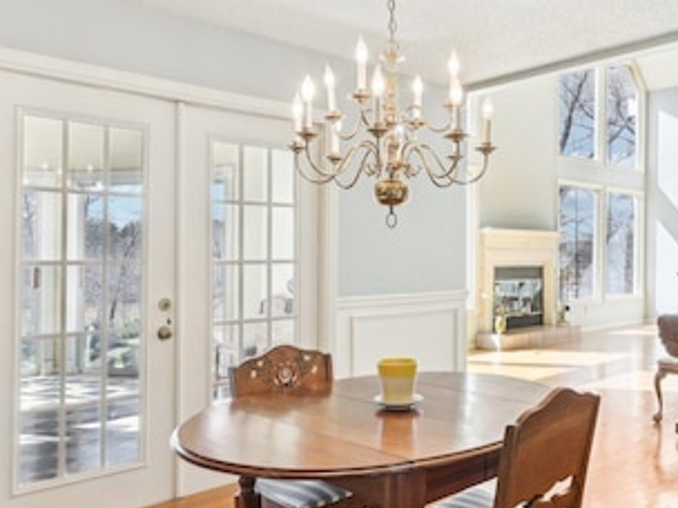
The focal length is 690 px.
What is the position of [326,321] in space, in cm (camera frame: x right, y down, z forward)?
(-5, 40, 416)

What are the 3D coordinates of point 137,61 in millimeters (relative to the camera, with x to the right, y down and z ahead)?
(-939, -934, 3600)

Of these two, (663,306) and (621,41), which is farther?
(663,306)

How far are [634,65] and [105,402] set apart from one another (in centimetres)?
962

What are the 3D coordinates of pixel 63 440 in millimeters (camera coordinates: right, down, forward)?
(-1212, 849, 3444)

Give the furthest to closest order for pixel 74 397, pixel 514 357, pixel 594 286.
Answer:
pixel 594 286
pixel 514 357
pixel 74 397

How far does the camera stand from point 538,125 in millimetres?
9170

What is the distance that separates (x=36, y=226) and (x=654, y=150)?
10.0 m

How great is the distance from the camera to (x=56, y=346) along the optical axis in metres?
3.45

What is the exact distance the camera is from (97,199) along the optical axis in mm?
3527

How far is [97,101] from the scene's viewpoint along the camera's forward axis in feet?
11.5

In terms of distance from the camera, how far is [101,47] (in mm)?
3501

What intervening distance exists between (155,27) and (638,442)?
3.70 m

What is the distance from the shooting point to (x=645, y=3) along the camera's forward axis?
3087 mm

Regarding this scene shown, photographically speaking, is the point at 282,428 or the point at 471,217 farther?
the point at 471,217

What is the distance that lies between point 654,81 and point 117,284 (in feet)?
31.9

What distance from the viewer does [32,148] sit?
3.37 metres

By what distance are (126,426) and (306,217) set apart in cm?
145

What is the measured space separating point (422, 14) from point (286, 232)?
1.45m

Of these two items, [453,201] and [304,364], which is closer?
[304,364]

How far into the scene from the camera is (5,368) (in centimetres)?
331

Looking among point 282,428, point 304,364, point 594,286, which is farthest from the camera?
point 594,286

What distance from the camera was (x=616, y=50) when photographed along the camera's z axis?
12.3 feet
